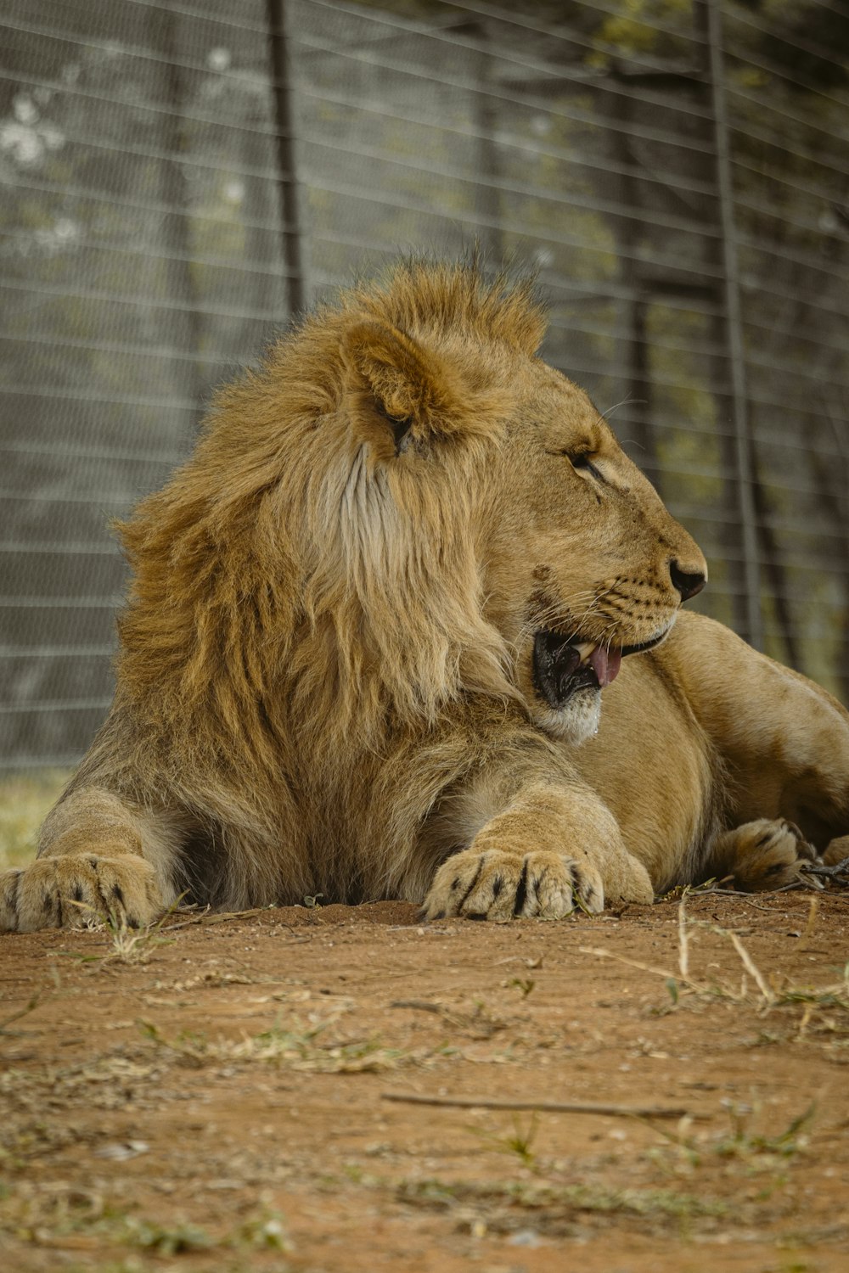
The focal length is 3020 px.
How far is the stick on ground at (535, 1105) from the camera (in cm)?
306.8
